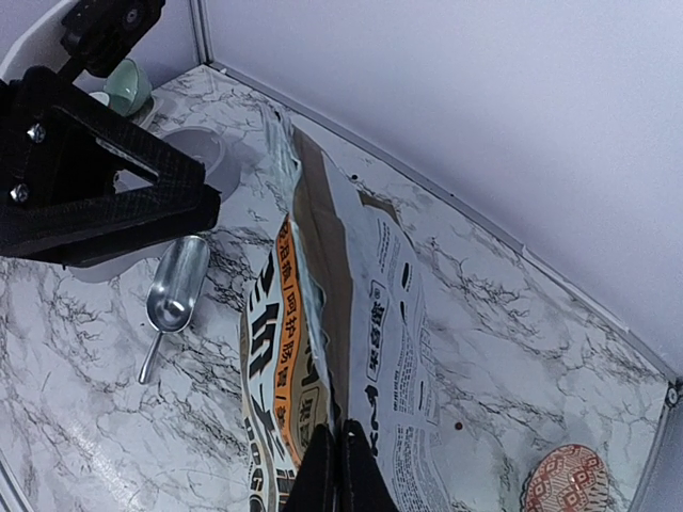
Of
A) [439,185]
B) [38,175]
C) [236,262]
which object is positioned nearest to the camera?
[38,175]

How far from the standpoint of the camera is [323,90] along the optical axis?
0.608 m

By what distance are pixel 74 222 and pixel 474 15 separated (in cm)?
45.3

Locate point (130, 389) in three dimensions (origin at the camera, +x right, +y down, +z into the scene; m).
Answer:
(-0.233, 0.158, 0.361)

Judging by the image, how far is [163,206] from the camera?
112mm

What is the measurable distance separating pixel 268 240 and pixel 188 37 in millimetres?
588

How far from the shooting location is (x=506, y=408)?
37.8 centimetres

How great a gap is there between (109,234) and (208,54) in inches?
31.30

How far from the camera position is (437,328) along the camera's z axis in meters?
0.431

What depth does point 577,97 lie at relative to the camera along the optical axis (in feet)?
1.093

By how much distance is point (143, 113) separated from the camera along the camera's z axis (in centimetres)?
59.9

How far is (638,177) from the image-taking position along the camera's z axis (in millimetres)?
329

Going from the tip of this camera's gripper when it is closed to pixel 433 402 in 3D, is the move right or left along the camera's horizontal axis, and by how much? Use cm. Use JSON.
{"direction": "right", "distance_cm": 11.3}

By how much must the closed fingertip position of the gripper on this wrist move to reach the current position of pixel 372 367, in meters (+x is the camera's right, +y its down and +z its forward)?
(0.013, -0.012, 0.030)

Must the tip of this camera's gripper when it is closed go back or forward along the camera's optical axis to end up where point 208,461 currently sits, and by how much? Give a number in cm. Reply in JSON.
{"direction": "forward", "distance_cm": 23.6}

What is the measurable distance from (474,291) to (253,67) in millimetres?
614

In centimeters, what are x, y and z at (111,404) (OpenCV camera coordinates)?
(-25.6, 17.6, 34.8)

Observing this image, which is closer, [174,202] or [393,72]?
[174,202]

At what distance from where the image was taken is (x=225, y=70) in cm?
73.1

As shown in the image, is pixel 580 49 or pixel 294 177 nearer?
pixel 294 177

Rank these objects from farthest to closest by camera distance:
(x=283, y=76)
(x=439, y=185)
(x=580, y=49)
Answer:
(x=283, y=76) → (x=439, y=185) → (x=580, y=49)

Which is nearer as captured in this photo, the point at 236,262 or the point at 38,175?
the point at 38,175

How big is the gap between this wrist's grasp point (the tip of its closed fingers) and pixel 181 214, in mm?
107

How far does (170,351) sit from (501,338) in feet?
1.328

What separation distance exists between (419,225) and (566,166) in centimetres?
22.2

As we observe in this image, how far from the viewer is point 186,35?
70.1 centimetres

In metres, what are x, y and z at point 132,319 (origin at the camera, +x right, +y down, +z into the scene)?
(-0.249, 0.083, 0.408)
